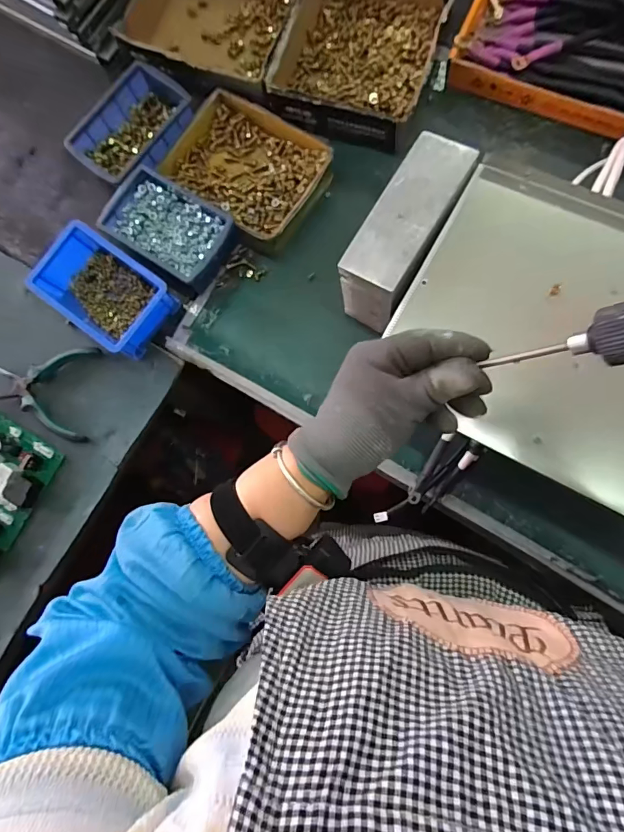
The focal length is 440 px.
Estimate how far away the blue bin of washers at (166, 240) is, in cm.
53.8
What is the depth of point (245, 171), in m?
0.532
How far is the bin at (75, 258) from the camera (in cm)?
53.3
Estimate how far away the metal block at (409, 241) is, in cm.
46.8
